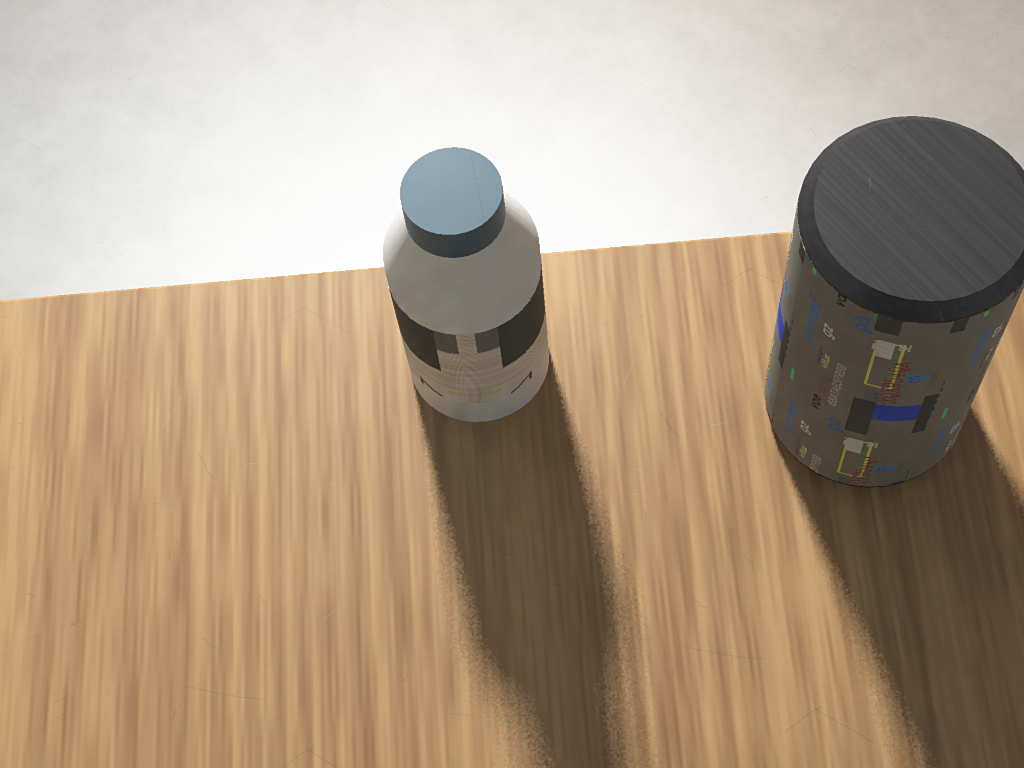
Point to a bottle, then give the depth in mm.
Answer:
(467, 287), 486 mm

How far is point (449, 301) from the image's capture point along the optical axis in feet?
1.605

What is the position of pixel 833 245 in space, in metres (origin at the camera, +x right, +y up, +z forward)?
(0.086, 0.037, 0.441)

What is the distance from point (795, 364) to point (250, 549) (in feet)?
0.620

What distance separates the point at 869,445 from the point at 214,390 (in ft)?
0.734

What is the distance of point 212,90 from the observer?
176.4 cm

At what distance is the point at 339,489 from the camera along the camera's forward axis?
0.551 meters

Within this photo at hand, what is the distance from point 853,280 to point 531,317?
0.381 ft

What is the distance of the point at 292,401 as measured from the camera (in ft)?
1.859

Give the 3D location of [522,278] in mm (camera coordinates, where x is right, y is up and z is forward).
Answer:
(3, 32, 494)

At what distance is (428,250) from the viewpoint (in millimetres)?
479

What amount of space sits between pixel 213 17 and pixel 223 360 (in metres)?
1.314

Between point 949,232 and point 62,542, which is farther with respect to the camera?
point 62,542

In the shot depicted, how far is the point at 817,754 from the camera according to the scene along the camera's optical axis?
502 millimetres

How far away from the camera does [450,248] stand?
1.555 ft

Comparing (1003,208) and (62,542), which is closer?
(1003,208)

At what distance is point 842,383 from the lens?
0.478 m
